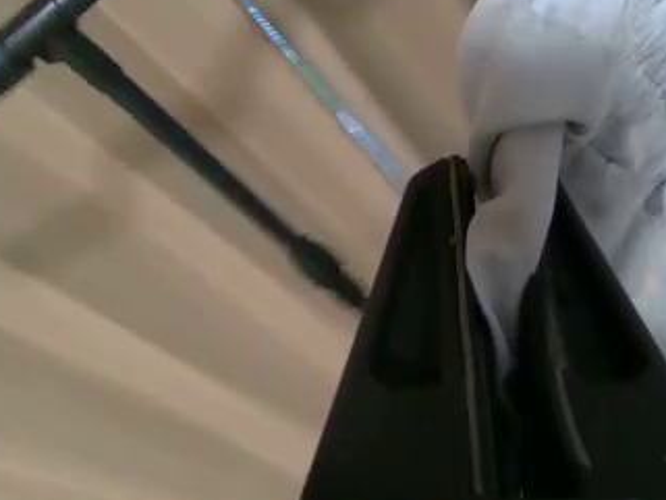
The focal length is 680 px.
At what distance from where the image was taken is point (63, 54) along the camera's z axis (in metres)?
0.433

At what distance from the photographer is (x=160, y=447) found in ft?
3.372

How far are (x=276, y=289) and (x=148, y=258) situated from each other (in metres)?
0.175

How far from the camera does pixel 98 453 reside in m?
0.992

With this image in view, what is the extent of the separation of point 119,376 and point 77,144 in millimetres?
341

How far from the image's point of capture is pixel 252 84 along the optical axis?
28.12 inches

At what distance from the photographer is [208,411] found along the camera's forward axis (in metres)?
1.019

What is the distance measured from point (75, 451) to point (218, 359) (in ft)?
0.719

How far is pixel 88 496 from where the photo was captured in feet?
3.392

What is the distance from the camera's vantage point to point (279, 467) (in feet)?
3.926

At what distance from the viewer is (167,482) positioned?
1.089 meters

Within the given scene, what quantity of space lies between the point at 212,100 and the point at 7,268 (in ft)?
0.921

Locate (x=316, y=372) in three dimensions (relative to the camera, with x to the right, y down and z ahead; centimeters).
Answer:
(-2.1, 18.9, 107.9)

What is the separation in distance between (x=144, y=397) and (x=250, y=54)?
0.496m

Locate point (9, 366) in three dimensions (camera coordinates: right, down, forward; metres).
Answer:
(-0.366, 0.132, 0.843)

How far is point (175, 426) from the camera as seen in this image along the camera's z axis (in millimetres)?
1008

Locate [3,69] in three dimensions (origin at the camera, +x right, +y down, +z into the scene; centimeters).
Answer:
(-19.3, -10.8, 42.5)
